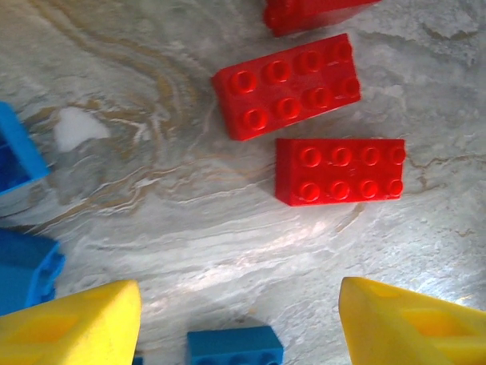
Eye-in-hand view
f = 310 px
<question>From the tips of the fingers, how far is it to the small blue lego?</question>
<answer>about 0.08 m</answer>
